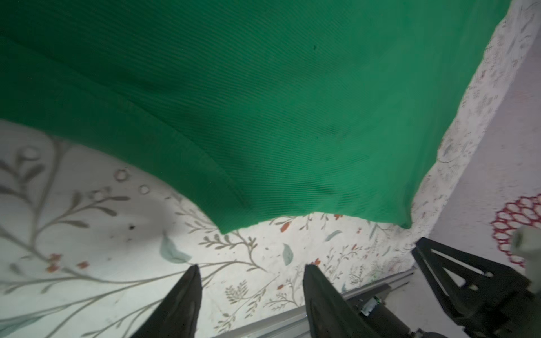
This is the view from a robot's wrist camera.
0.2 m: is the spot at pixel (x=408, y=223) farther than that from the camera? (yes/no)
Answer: Yes.
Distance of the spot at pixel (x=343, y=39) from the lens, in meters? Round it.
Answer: That's 0.12 m.
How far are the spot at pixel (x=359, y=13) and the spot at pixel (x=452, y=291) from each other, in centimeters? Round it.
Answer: roughly 30 cm
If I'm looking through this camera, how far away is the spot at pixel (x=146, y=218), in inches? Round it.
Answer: Its depth is about 4 in.
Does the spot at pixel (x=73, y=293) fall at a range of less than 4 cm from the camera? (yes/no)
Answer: No.
